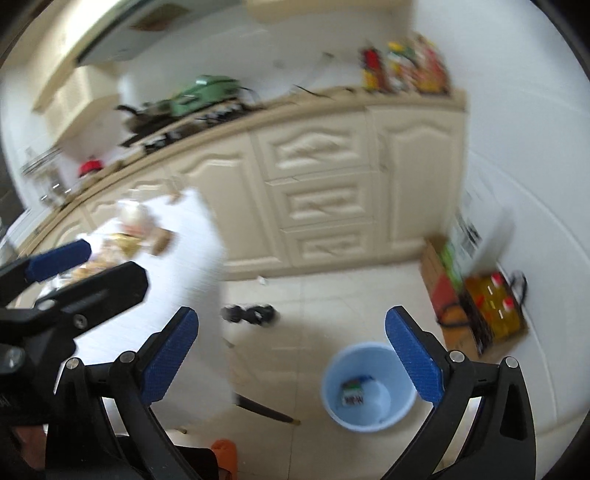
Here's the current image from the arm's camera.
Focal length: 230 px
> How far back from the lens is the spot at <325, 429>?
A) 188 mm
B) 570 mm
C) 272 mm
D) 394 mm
B) 570 mm
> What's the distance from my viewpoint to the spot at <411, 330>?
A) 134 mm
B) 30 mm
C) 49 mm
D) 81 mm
D) 81 mm
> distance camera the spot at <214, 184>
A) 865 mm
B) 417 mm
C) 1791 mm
A) 865 mm
